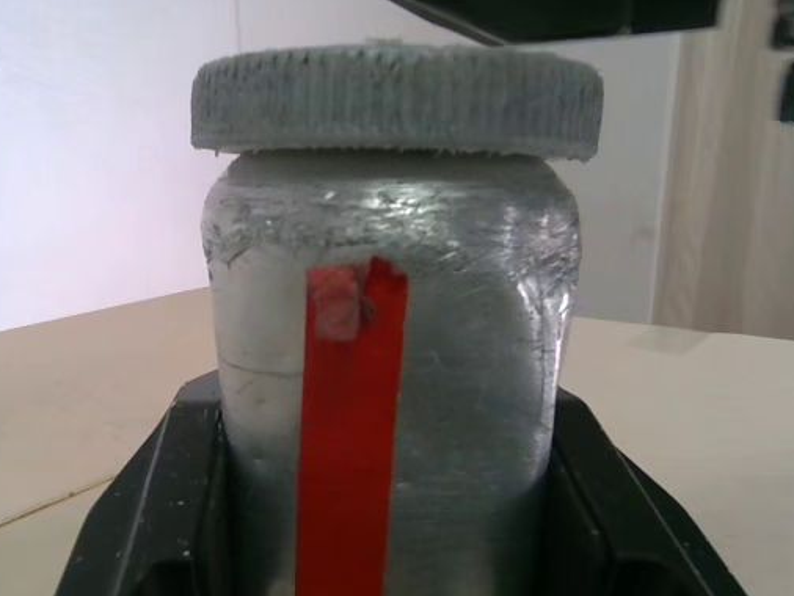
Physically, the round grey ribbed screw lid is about four centimetres in length.
